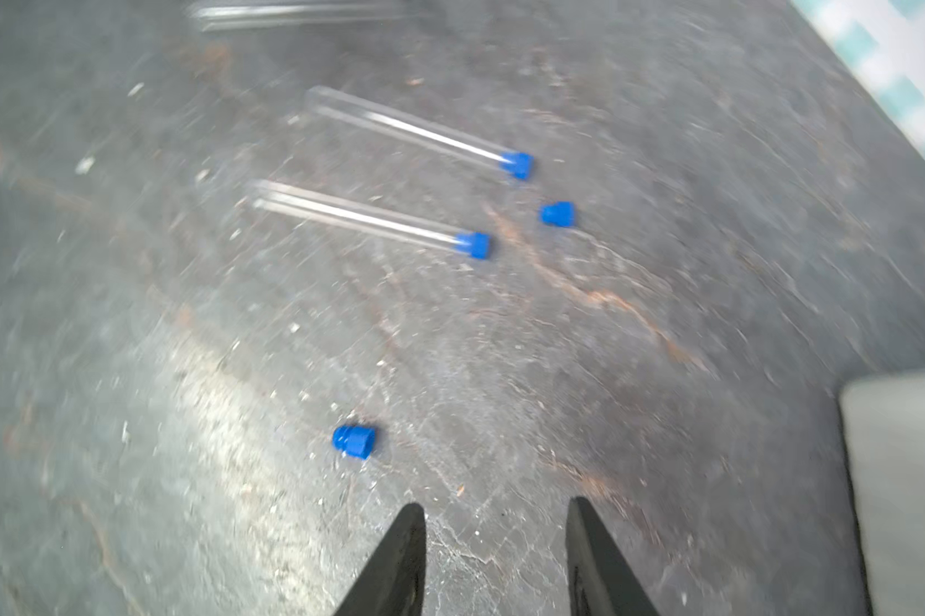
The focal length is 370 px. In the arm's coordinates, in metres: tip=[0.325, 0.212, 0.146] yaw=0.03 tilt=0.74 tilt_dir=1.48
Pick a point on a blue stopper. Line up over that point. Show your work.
Blue stopper: pixel (475, 245)
Spot straight below the gripper: (468, 475)
Gap right in the image ≈ 0.001 m
Gap up in the image ≈ 0.134 m
Image right, in the arm's axes = (cos(yaw), sin(yaw)) = (cos(0.03), sin(0.03)) = (1.000, 0.030)
Image up, in the arm's axes = (-sin(yaw), cos(yaw)) = (-0.030, 1.000)
Move = gap right · image right + gap up · image up = 0.001 · (1.000, 0.030) + 0.134 · (-0.030, 1.000) = (-0.003, 0.134) m
New position = tip + move = (0.325, 0.212) + (-0.003, 0.134) = (0.322, 0.346) m
Length of the move = √((-0.003)² + 0.134²) = 0.134 m
Lined up to begin with (within 0.02 m)? 0.134 ≥ 0.02, so no
